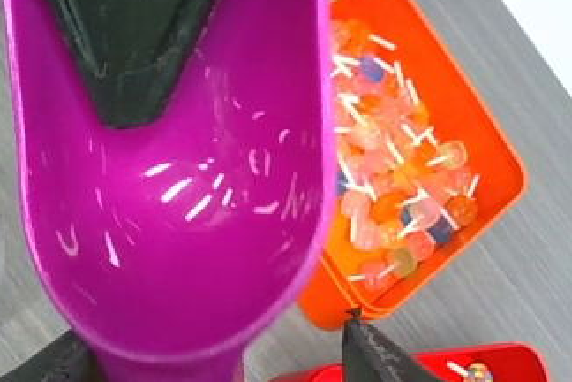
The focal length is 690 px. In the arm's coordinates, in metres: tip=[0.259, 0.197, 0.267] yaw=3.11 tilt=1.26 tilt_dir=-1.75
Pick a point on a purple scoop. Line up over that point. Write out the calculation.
Purple scoop: at (177, 230)
Going straight down, the gripper lands at: (228, 339)
Offset right in the picture ~ -0.017 m
Offset up in the picture ~ 0.017 m
Picture right, in the arm's axes = (cos(yaw), sin(yaw)) = (cos(3.11), sin(3.11)) = (-1.000, 0.032)
Picture up, in the arm's axes = (-sin(yaw), cos(yaw)) = (-0.032, -1.000)
Move = offset right * picture right + offset up * picture up = -0.017 * (-1.000, 0.032) + 0.017 * (-0.032, -1.000) = (0.016, -0.018) m
Target = tip + move = (0.259, 0.197) + (0.016, -0.018) = (0.275, 0.179) m
Distance to move = sqrt(0.016**2 + (-0.018)**2) = 0.024 m
Lined up already (within 0.02 m)? 0.024 >= 0.02, so no
